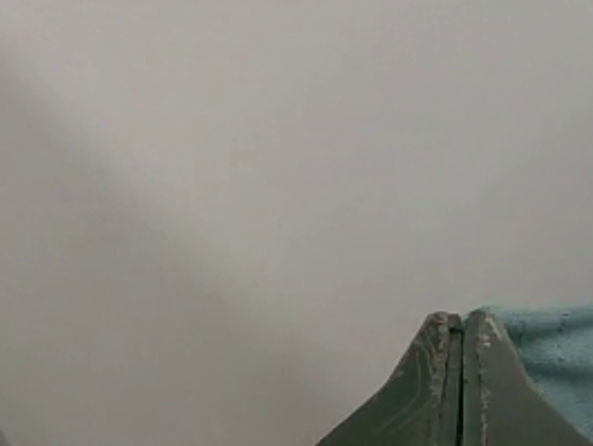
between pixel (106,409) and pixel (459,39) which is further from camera pixel (106,409)
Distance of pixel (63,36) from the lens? about 456 mm
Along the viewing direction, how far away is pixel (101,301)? about 531 mm
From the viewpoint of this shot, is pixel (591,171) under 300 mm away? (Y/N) N
